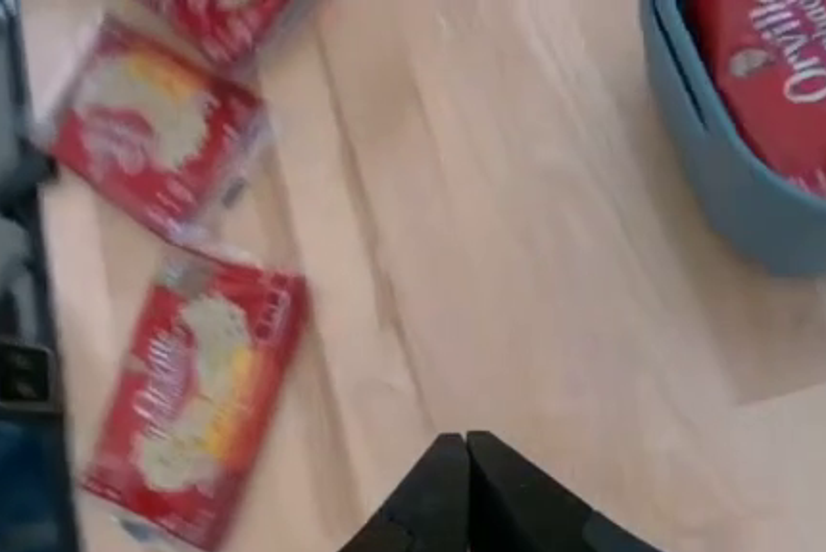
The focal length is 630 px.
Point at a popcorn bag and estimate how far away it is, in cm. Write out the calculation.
Pixel: (156, 127)
Edges: (112, 200), (194, 66)
Size in pixels = √((194 - 112)² + (200 - 66)²) = 157 px
Actual size ≈ 10.2 cm
Distance from the camera = focal length · actual size / size in pixels = 630 · 10.2 / 157 = 40.9 cm
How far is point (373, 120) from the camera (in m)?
0.36
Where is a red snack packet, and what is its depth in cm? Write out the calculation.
Pixel: (225, 314)
Edges: (148, 524), (241, 263)
Size in pixels = √((241 - 148)² + (524 - 263)²) = 277 px
Actual size ≈ 15.7 cm
Distance from the camera = focal length · actual size / size in pixels = 630 · 15.7 / 277 = 35.7 cm
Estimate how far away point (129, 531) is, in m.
0.36
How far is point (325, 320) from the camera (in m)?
0.35
